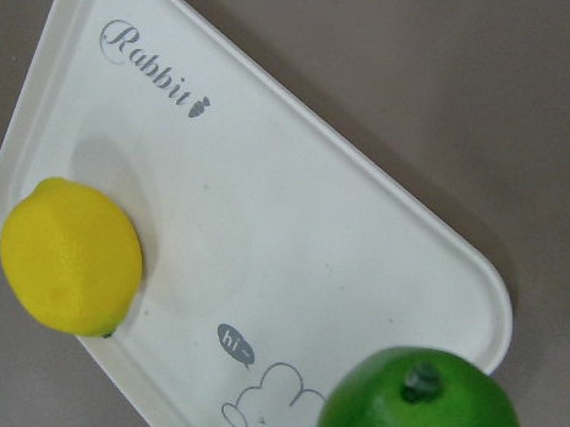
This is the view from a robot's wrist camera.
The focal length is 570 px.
Input: To carry the yellow lemon at (71, 256) over to the green lemon at (414, 401), should the arm head toward the left side of the frame?
Output: No
Input: If the yellow lemon at (71, 256) were shoved straight away from the green lemon at (414, 401), which way would it slide in the camera's view, right or left?
Output: Left
Input: Of the yellow lemon at (71, 256) and the green lemon at (414, 401), is the yellow lemon at (71, 256) the one that isn't nearer the camera?
Output: Yes
